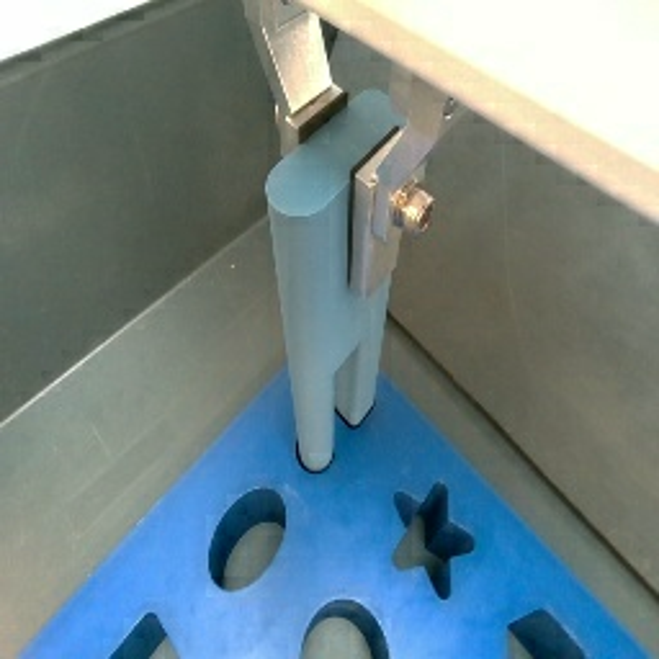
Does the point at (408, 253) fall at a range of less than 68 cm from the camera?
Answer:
Yes.
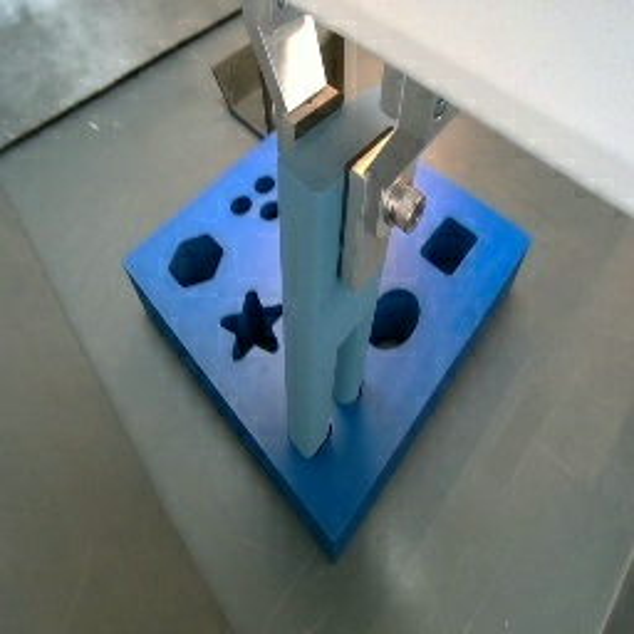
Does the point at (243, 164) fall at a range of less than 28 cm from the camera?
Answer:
No.
